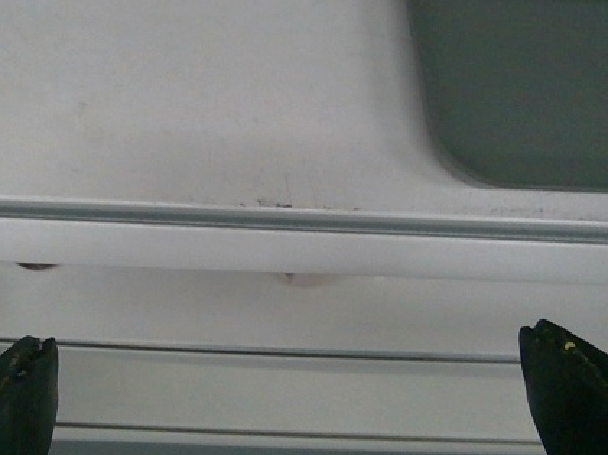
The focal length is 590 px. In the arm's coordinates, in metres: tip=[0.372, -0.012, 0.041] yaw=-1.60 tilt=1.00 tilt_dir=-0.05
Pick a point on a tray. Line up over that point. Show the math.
Tray: at (550, 32)
Going straight down, the gripper lands at: (255, 434)
Error right in the image ≈ 0.150 m
Error up in the image ≈ 0.181 m
Image right, in the arm's axes = (cos(yaw), sin(yaw)) = (cos(-1.60), sin(-1.60)) = (-0.029, -1.000)
Image up, in the arm's axes = (-sin(yaw), cos(yaw)) = (1.000, -0.029)
Move = error right * image right + error up * image up = 0.150 * (-0.029, -1.000) + 0.181 * (1.000, -0.029) = (0.177, -0.155) m
New position = tip + move = (0.372, -0.012) + (0.177, -0.155) = (0.549, -0.167) m
Distance to move = sqrt(0.177^2 + (-0.155)^2) = 0.235 m
Already lined up (within 0.02 m)? 0.235 >= 0.02, so no
